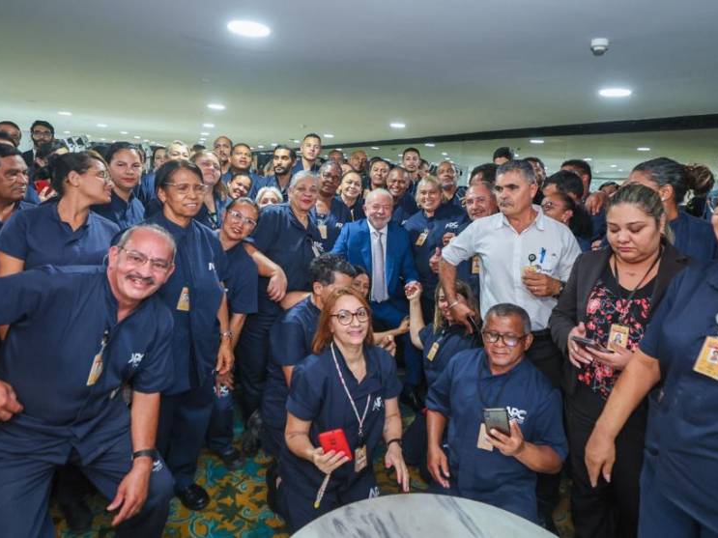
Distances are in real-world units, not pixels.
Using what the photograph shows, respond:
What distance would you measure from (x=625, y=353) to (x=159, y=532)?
1.97 meters

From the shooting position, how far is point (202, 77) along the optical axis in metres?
5.51

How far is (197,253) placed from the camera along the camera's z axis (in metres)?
2.41

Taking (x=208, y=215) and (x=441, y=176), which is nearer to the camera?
(x=208, y=215)

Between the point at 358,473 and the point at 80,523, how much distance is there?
53.3 inches

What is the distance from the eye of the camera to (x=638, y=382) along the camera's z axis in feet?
5.34

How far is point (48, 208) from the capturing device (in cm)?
220

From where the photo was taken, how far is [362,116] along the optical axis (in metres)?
7.96

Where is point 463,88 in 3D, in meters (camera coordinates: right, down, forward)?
(1.12, -1.94, 5.18)

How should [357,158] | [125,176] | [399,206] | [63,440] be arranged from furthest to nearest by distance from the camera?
1. [357,158]
2. [399,206]
3. [125,176]
4. [63,440]

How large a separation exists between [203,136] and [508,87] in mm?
11098

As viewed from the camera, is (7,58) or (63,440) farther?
(7,58)

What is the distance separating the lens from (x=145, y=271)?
180 cm

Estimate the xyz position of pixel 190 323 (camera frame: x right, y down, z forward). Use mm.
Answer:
(-834, 268, 2361)

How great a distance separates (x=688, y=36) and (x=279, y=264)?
2.99 meters

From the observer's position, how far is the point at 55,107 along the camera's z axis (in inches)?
355

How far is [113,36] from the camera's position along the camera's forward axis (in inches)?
153

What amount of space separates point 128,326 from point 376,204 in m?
2.05

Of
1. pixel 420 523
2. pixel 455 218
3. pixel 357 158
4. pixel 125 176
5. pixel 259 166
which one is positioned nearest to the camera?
pixel 420 523

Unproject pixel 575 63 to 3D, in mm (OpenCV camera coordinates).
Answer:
(1736, -1653, 3883)

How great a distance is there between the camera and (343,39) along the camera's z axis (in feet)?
11.8

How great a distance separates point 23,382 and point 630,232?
2.34 metres

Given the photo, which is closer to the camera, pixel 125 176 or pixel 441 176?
pixel 125 176
